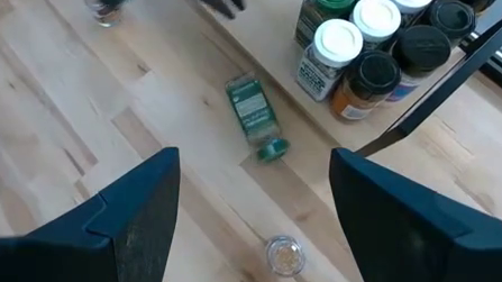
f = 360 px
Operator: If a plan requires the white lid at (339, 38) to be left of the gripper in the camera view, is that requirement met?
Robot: no
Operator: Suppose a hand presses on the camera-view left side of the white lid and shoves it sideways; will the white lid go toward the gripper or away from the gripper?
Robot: away from the gripper
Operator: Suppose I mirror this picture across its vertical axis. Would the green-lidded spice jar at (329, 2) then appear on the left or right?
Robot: left
